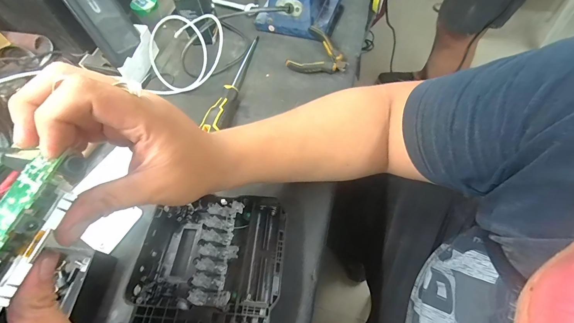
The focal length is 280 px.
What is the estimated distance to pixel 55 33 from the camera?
1.448 feet

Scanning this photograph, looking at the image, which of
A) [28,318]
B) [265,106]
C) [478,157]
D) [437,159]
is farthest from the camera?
[265,106]

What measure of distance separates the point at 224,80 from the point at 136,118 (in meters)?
0.32

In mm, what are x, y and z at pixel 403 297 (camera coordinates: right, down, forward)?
(184, 216, 446)

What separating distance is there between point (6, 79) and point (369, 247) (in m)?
0.63

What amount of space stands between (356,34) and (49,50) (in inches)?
20.63

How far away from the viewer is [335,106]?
336 millimetres

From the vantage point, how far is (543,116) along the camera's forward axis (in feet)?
0.64

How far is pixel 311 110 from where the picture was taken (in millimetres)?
325

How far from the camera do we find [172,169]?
0.664ft

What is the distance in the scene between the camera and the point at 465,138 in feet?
0.84

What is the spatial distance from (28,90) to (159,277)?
22.2 cm

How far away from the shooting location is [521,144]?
0.692 ft

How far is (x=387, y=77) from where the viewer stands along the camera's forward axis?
1.40 m

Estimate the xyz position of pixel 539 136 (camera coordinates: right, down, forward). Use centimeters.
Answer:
(17.7, -1.7, 19.7)

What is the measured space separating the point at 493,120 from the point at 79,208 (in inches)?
12.27

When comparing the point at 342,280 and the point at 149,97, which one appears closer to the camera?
the point at 149,97

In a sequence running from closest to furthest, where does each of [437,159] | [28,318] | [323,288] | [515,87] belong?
1. [28,318]
2. [515,87]
3. [437,159]
4. [323,288]

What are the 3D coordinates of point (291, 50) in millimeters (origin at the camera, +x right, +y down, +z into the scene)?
(9, -206, 521)

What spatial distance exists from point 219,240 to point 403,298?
311mm

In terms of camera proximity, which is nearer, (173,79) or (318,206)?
(318,206)

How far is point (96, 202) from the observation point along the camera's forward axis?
0.596ft

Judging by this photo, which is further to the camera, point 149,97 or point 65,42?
point 65,42
